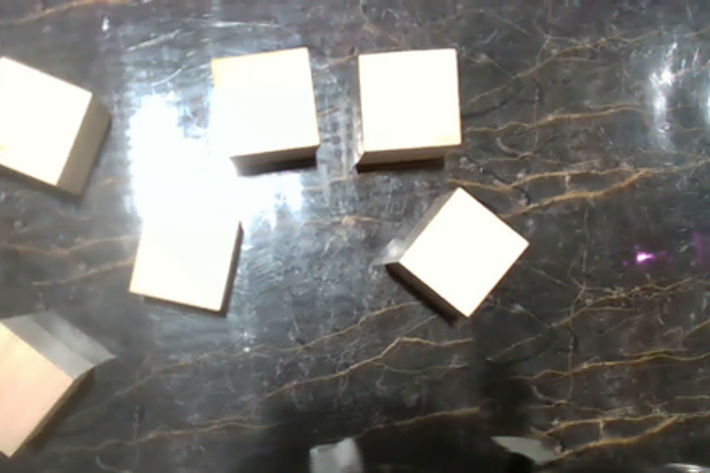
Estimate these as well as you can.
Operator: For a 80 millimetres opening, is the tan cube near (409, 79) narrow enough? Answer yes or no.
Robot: Yes.
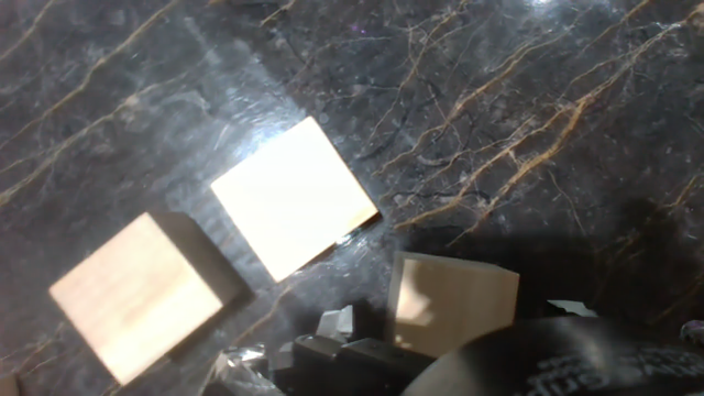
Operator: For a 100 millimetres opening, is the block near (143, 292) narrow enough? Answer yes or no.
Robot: Yes.
